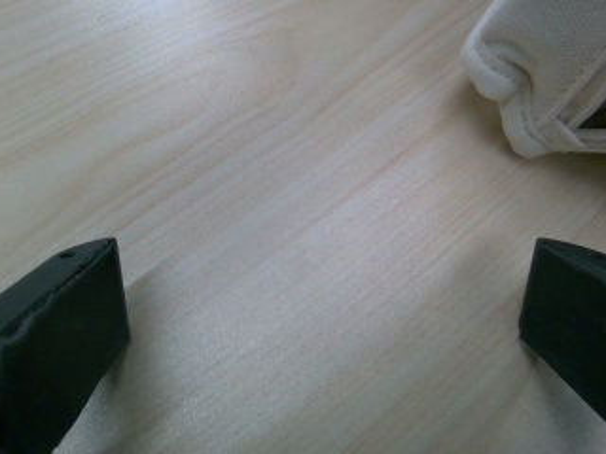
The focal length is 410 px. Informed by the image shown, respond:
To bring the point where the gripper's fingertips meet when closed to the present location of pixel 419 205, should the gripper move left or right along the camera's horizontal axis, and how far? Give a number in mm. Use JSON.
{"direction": "right", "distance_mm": 32}

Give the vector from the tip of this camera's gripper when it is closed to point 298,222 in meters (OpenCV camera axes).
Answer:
(-0.005, -0.009, 0.009)

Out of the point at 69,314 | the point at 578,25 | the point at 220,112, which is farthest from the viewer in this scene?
the point at 220,112

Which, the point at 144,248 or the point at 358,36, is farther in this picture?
the point at 358,36

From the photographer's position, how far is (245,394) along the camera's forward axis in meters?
0.102

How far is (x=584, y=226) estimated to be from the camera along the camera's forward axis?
0.128 meters

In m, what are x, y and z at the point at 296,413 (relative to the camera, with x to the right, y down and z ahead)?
(-0.002, 0.046, 0.100)

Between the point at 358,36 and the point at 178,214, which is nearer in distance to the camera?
the point at 178,214

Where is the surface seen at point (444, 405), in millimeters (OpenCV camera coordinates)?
(35, 44, 103)

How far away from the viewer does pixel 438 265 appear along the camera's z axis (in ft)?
0.392

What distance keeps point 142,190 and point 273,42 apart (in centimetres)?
7.6

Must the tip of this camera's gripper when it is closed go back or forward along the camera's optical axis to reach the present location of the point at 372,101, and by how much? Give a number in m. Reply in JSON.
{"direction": "forward", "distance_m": 0.031}

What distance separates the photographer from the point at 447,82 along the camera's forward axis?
0.151 meters

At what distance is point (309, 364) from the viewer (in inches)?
4.15

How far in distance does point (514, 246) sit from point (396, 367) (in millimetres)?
51

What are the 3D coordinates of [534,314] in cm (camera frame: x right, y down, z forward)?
(5.0, 1.9, 9.1)

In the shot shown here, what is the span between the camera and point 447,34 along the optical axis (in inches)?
6.36

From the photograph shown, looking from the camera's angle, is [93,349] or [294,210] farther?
[294,210]

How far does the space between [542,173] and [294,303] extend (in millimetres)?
91

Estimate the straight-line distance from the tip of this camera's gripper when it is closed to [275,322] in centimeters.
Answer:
2.1

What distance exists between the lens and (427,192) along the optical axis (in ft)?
0.426

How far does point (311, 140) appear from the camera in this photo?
13.6 cm

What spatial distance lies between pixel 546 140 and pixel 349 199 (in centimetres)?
6.2

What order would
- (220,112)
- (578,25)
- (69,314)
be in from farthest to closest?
1. (220,112)
2. (578,25)
3. (69,314)

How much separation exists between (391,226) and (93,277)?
3.23 inches

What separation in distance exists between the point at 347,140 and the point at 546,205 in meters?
0.065

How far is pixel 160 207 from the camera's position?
12.2cm
